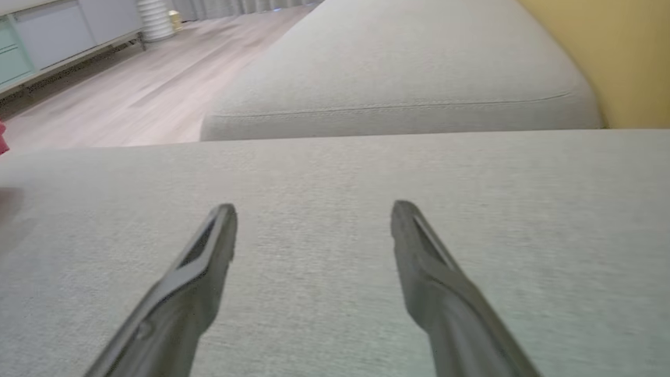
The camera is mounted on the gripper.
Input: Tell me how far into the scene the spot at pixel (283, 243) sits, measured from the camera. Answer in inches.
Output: 9
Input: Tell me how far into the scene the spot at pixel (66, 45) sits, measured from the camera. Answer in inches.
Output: 87
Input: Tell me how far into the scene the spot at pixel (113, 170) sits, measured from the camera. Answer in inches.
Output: 14
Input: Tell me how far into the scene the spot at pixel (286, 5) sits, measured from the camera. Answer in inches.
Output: 138
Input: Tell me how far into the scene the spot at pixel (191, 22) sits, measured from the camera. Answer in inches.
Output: 145
